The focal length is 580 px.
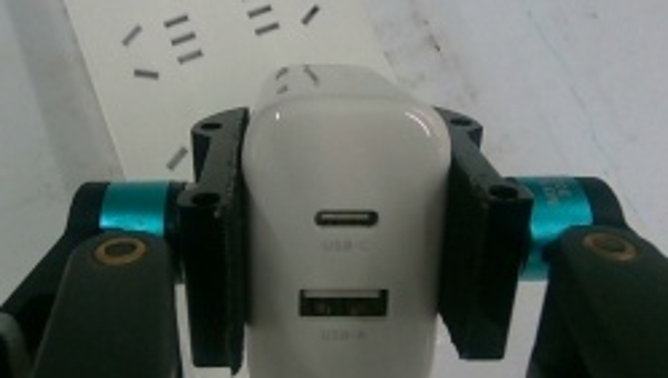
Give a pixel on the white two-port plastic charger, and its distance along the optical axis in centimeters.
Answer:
(334,231), 9.5 centimeters

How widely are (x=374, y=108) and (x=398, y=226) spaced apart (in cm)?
1.9

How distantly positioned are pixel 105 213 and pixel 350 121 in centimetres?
4.1

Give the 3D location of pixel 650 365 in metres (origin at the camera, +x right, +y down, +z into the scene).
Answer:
(0.031, 0.017, 0.060)

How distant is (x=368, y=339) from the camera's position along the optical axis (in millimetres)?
101

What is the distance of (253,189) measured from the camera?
0.095m

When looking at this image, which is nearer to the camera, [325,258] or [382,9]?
[325,258]

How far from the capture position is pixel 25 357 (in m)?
0.068

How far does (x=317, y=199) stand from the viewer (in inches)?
3.71

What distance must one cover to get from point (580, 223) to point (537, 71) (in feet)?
0.447

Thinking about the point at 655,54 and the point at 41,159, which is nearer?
the point at 41,159

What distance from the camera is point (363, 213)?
0.095 m

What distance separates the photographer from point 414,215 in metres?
0.096

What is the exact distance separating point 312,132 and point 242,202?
0.016m

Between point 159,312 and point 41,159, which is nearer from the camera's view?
point 159,312

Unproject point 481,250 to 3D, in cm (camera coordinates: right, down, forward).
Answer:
(2.1, 0.9, 8.7)

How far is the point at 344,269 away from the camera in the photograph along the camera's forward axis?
97 millimetres

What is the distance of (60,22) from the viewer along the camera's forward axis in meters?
0.200
